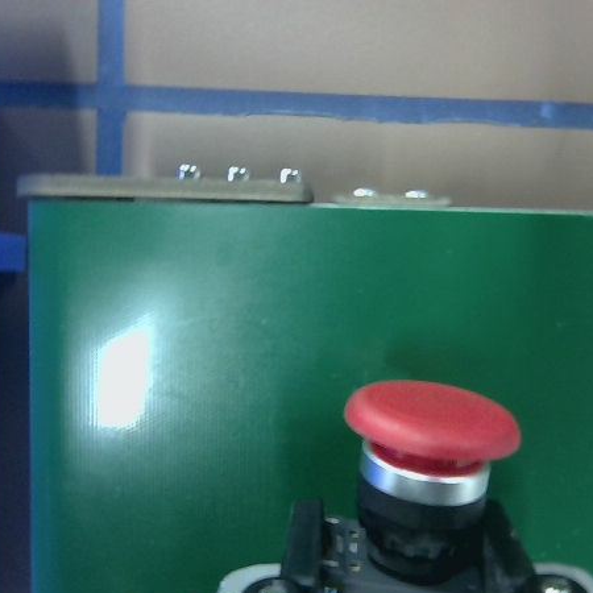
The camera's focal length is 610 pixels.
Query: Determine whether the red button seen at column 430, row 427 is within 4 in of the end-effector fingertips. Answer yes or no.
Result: yes
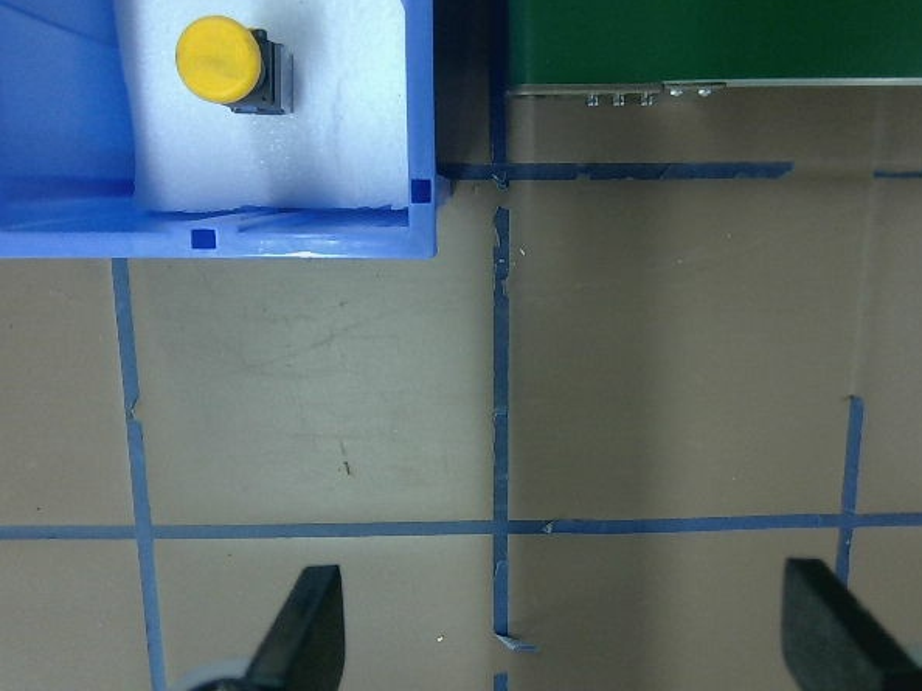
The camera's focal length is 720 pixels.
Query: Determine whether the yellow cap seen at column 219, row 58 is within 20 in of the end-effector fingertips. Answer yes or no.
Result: yes
